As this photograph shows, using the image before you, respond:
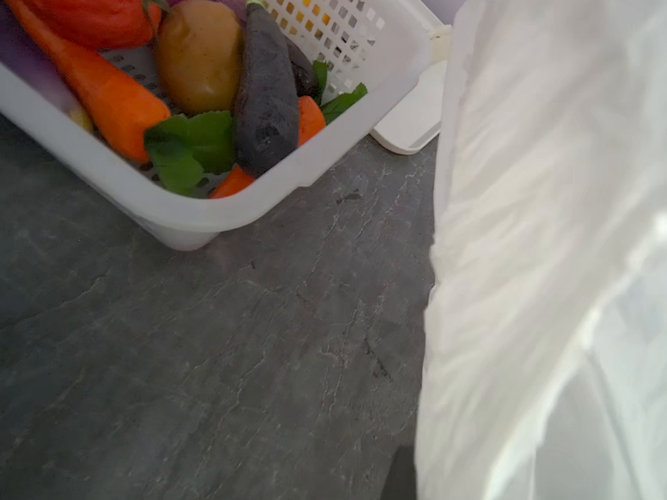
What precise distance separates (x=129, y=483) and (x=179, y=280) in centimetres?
10.4

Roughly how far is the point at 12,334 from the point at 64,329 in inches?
0.77

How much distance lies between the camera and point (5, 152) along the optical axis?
0.883 feet

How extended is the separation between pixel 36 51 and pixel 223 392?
0.696ft

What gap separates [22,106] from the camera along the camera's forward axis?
16.8cm

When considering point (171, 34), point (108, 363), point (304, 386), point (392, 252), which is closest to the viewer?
point (108, 363)

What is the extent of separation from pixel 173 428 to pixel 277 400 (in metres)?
0.055

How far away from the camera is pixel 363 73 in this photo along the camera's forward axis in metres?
0.348

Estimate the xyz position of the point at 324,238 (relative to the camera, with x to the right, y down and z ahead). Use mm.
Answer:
(-4, -9, 316)

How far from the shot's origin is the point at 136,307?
0.252m

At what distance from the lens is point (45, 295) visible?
0.794 feet

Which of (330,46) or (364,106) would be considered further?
(330,46)

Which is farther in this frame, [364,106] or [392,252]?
[392,252]

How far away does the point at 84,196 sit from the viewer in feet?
0.889

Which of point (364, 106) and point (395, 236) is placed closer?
point (364, 106)

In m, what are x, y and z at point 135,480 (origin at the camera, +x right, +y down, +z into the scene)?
(-0.094, 0.107, 0.215)

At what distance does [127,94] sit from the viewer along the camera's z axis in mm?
262

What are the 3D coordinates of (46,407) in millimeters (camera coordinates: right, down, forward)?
(-134, 71, 220)

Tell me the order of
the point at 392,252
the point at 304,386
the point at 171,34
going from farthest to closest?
the point at 392,252 → the point at 171,34 → the point at 304,386

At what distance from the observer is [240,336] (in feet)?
0.858

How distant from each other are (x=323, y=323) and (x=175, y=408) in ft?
0.320

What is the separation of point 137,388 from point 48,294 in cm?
6.7

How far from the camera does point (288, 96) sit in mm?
269
